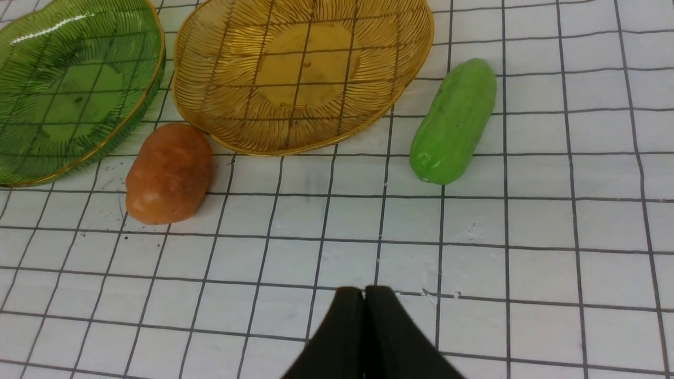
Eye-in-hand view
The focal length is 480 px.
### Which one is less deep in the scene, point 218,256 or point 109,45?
point 218,256

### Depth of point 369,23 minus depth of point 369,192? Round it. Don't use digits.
eight centimetres

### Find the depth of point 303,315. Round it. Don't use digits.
thirty-seven centimetres

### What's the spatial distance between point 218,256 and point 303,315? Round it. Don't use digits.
nine centimetres

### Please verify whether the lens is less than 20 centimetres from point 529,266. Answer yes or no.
no

